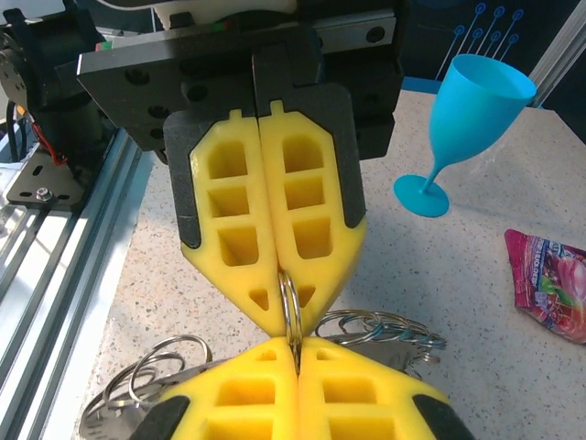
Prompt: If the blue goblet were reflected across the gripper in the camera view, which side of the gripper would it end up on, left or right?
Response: left

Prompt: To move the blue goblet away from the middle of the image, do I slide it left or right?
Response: right

